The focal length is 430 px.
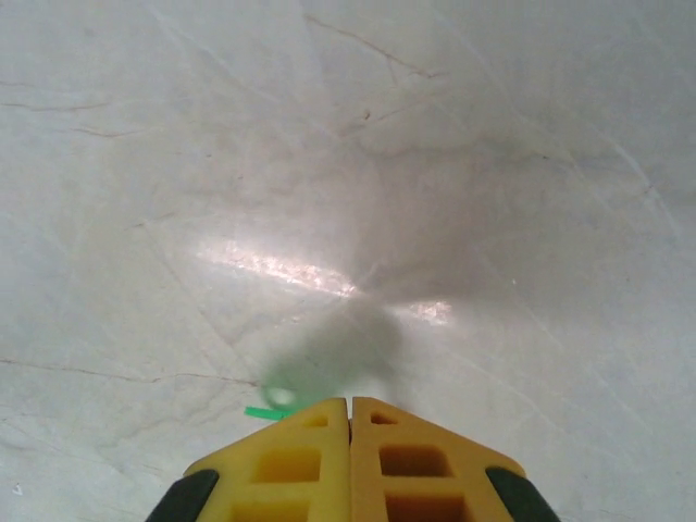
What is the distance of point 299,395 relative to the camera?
0.435ft

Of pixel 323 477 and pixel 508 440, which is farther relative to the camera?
pixel 508 440

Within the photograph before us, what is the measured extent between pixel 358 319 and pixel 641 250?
0.066 m

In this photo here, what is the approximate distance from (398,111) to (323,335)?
2.47 inches

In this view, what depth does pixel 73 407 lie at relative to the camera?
160 millimetres

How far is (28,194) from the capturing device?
4.57 inches

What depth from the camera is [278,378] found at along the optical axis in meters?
0.131

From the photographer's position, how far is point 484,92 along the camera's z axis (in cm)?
8.2

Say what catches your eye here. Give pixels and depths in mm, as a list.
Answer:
- key (264, 412): 139 mm

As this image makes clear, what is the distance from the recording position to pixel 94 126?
4.03 inches

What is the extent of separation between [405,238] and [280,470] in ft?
0.182

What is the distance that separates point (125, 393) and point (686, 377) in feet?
0.551

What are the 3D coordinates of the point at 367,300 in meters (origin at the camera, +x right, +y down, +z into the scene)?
(0.006, 0.010, 0.111)

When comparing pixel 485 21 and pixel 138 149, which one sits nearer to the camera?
pixel 485 21

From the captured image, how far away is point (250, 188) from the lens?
0.102 m

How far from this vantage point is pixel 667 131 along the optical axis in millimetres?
79

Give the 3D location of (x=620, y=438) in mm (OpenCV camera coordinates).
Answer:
(76, 48, 116)
